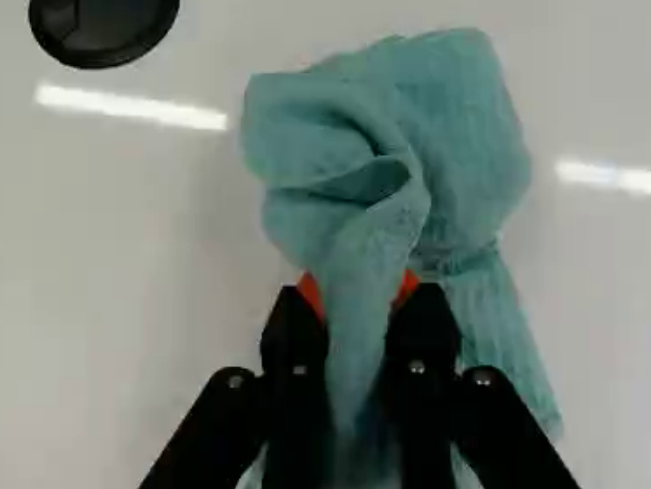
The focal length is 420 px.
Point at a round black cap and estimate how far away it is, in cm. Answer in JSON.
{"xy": [105, 4], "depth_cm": 24.2}
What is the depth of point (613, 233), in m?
0.217
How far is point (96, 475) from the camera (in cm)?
18.4
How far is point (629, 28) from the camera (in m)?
0.243
